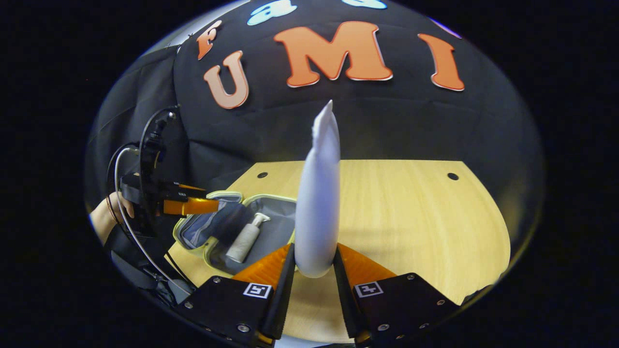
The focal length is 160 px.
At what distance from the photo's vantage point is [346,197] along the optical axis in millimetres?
486

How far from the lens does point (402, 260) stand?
0.849 feet

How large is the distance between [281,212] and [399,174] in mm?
457

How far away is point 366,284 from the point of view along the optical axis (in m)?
0.067

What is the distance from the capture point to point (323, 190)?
0.101 metres

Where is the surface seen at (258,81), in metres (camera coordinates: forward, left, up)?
(0.466, 0.201, 0.426)

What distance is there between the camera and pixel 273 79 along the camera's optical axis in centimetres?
45.6

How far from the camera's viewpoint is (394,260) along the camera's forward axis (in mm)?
264

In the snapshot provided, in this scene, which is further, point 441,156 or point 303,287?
point 441,156

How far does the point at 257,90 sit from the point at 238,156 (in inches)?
18.00

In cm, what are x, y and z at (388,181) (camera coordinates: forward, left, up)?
(50.8, -27.8, -1.5)

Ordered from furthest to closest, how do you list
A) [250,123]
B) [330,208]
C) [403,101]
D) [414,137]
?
1. [250,123]
2. [414,137]
3. [403,101]
4. [330,208]

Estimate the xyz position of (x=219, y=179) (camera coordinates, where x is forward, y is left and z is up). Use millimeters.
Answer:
(890, 590, -5)

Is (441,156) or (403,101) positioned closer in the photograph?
(403,101)

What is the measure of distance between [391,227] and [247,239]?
38.3cm

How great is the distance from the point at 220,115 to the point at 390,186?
2.684ft

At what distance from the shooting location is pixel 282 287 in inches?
2.86

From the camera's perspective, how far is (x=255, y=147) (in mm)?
730

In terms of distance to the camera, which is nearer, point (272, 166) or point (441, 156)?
point (441, 156)

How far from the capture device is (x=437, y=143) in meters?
0.481

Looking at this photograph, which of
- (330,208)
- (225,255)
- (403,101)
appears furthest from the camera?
(403,101)

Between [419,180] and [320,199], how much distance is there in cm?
54.2

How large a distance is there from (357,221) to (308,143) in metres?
0.422
